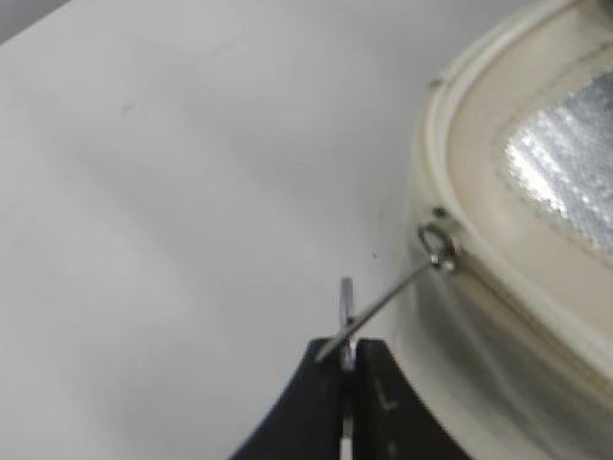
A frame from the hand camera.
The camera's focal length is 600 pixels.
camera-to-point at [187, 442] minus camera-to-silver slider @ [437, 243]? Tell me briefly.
Roughly 13.1 cm farther from the camera.

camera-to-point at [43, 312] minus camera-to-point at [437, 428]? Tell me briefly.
Roughly 18.5 cm farther from the camera.

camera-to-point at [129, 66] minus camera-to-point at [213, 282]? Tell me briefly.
Roughly 6.4 cm farther from the camera.

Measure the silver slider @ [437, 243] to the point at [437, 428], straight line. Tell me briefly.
Straight line: 3.3 cm.

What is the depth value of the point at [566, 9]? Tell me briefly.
About 11.7 cm.

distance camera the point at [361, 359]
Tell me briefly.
Approximately 10.6 cm.

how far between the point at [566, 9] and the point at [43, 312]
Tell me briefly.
Straight line: 23.9 cm.

